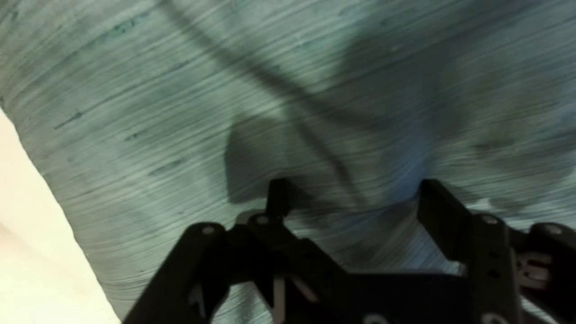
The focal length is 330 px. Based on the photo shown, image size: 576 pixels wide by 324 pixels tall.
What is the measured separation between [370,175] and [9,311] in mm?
532

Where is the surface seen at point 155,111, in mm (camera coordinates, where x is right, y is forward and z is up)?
(-56, 136, 21)

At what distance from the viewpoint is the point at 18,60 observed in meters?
0.147

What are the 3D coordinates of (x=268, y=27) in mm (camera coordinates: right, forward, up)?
(-8, 123, 51)

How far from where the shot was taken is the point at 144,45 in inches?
4.96

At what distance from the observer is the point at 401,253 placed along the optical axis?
0.157 metres

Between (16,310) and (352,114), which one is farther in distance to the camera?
(16,310)

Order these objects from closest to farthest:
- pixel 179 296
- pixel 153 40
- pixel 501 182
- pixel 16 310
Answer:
pixel 179 296 < pixel 153 40 < pixel 501 182 < pixel 16 310

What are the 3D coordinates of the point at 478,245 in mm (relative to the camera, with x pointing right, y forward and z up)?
(56, 98, -25)

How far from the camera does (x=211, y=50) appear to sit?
0.126m

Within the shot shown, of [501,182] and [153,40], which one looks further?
[501,182]

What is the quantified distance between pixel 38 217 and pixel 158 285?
0.359 metres

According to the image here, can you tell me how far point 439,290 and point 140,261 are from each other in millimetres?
137

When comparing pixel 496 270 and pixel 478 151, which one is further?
pixel 478 151

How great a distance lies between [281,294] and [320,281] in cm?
2.4

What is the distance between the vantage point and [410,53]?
0.415ft

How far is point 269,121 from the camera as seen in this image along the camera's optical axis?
13.8 cm

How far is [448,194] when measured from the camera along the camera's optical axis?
143mm

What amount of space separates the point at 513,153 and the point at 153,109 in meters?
0.152

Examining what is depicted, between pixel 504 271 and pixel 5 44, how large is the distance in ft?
0.683

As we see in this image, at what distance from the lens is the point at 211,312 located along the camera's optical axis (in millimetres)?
107

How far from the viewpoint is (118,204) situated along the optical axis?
0.502 ft

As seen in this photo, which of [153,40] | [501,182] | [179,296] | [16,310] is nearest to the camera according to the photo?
[179,296]
